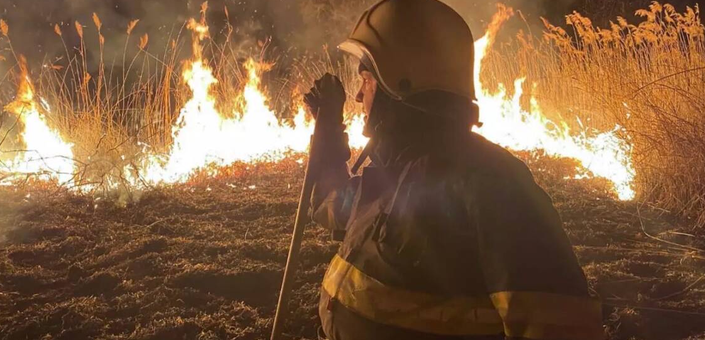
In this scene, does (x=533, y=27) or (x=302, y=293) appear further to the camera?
(x=533, y=27)

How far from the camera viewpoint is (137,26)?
32.2 ft

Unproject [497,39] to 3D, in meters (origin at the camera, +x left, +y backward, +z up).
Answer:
(-3.20, -11.34, 2.88)

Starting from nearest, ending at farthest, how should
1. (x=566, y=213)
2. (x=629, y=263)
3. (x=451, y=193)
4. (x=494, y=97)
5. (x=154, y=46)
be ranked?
(x=451, y=193) → (x=629, y=263) → (x=566, y=213) → (x=494, y=97) → (x=154, y=46)

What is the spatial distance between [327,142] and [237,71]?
7.36m

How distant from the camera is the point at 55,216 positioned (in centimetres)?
478

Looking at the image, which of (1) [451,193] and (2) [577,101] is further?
(2) [577,101]

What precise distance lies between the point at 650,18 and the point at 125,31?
8.51 meters

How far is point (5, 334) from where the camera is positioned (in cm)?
295

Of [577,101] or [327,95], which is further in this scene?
[577,101]

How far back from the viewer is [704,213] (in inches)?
195

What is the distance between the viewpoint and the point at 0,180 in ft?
17.0

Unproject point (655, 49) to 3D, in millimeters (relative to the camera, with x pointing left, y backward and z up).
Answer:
(-3514, -5966, 1395)

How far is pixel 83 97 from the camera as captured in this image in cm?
597

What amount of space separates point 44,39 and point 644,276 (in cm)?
949

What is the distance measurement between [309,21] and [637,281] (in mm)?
7967

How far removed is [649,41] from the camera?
6.16 metres

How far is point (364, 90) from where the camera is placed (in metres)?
1.73

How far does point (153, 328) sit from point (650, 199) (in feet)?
16.9

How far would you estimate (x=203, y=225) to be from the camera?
4776 millimetres

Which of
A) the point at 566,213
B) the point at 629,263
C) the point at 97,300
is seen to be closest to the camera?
the point at 97,300

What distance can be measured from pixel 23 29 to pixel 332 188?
29.0ft

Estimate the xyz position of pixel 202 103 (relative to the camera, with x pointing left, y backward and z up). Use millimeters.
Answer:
(2138, -7254, 941)
